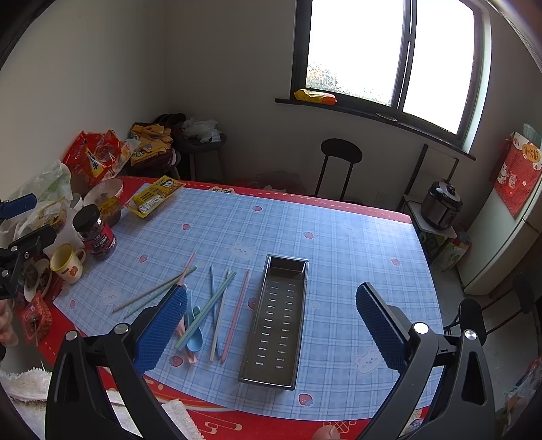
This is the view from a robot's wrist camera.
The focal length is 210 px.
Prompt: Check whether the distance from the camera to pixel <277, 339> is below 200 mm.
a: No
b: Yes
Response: a

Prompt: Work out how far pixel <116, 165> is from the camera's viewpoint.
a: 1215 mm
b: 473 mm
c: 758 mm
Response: c

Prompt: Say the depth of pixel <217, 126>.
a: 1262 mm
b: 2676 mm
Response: a

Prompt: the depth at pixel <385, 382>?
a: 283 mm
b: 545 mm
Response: a

